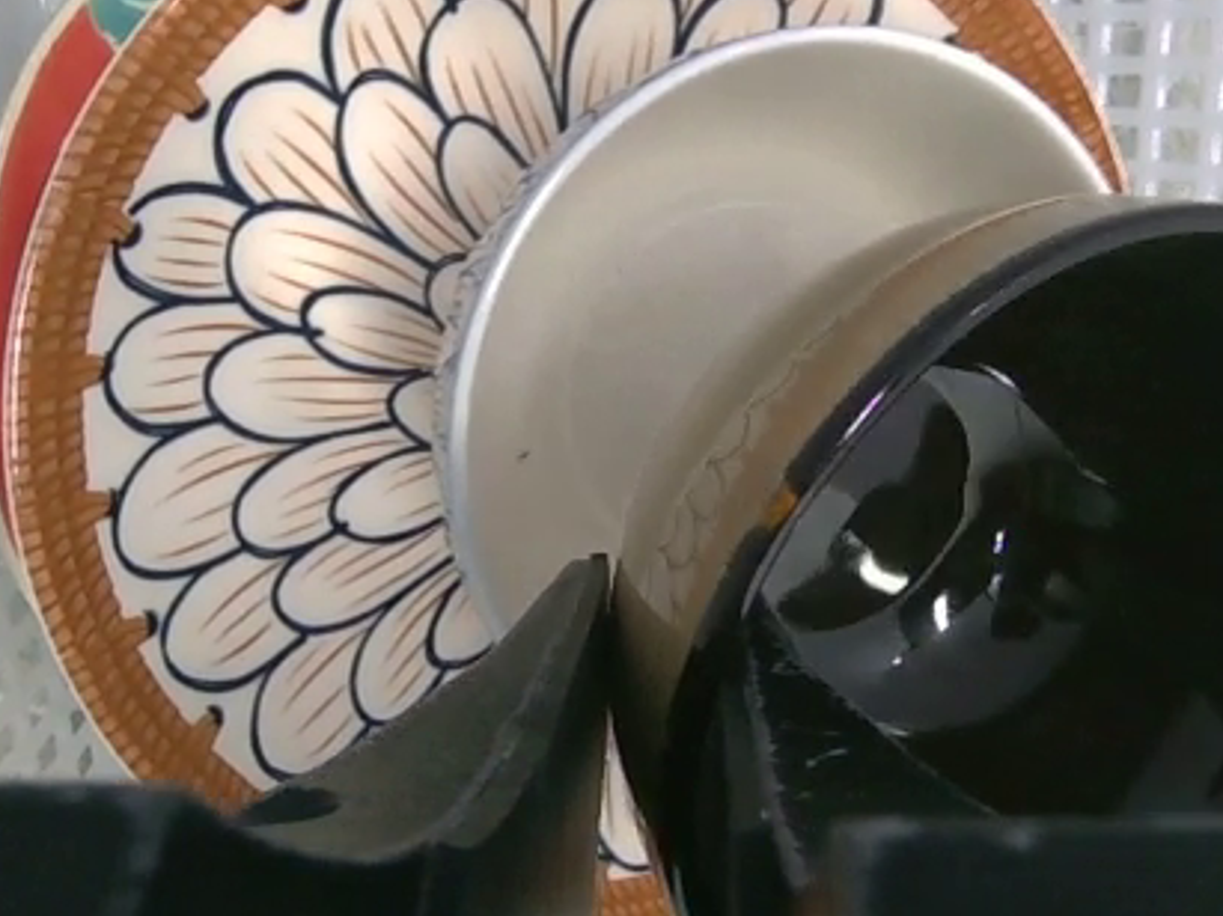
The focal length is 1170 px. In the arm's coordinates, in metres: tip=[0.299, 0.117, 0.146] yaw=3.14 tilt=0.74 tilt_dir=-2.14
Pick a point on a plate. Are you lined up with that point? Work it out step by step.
Plate: pixel (284, 171)
Going straight down, the gripper lands at: (494, 438)
Offset right in the picture ~ -0.035 m
Offset up in the picture ~ 0.050 m
Picture right, in the arm's axes = (cos(yaw), sin(yaw)) = (cos(3.14), sin(3.14)) = (-1.000, 0.002)
Picture up, in the arm's axes = (-sin(yaw), cos(yaw)) = (-0.002, -1.000)
Move = offset right * picture right + offset up * picture up = -0.035 * (-1.000, 0.002) + 0.050 * (-0.002, -1.000) = (0.035, -0.050) m
Goal = tip + move = (0.299, 0.117) + (0.035, -0.050) = (0.334, 0.067) m
Length of the move = sqrt(0.035**2 + (-0.050)**2) = 0.061 m
Lined up (within 0.02 m)? 0.061 >= 0.02, so no
